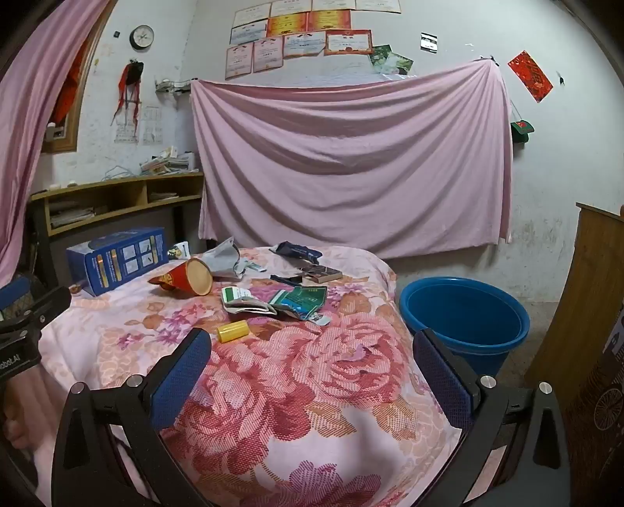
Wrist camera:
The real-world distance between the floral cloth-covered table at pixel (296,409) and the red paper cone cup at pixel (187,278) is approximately 0.21 metres.
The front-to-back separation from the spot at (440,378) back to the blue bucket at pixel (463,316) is 0.38 metres.
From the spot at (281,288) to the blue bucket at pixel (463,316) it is 0.42 metres.
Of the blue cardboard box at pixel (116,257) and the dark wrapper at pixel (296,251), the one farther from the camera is the dark wrapper.
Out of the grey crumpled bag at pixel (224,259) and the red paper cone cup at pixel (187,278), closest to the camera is the red paper cone cup.
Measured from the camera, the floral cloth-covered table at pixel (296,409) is 0.13 metres away.
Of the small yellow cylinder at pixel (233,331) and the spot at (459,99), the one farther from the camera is the spot at (459,99).
